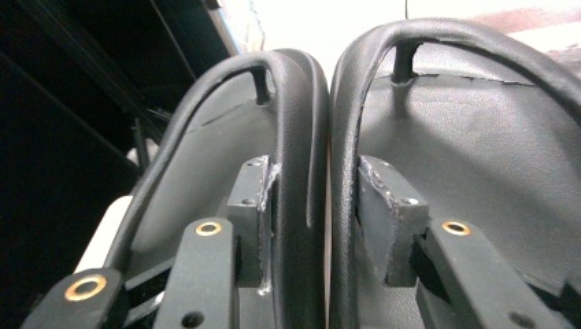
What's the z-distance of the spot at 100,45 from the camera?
The camera is 1418mm from the spot at 100,45.
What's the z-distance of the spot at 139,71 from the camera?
The camera is 1516mm from the spot at 139,71.
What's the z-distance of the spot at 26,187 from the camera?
The camera is 1046mm from the spot at 26,187.
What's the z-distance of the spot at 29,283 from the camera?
The camera is 1010mm from the spot at 29,283.
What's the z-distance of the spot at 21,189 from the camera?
The camera is 1030mm from the spot at 21,189.
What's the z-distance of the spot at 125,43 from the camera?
The camera is 1383mm from the spot at 125,43.
